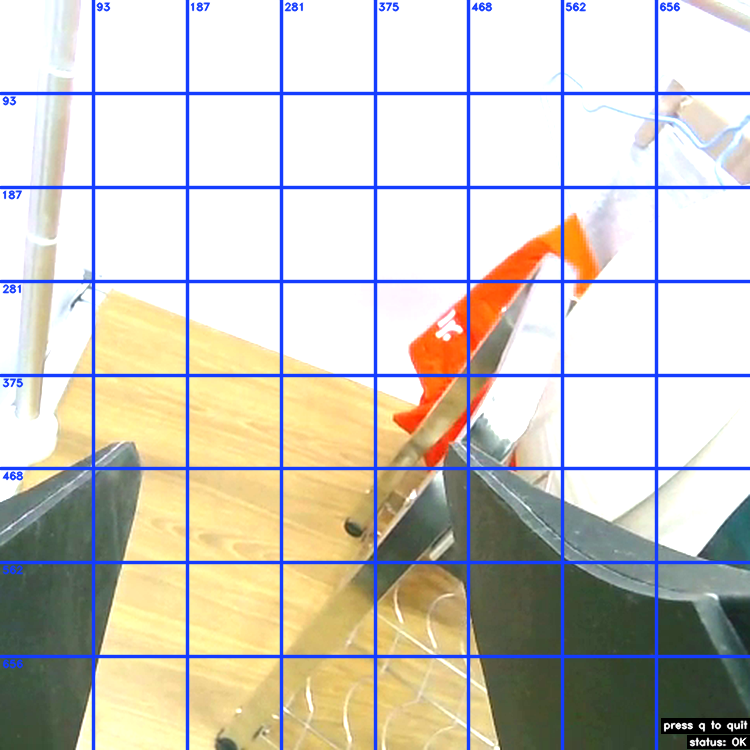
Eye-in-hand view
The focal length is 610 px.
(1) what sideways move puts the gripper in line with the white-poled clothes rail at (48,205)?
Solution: It's 7.2 in to the left.
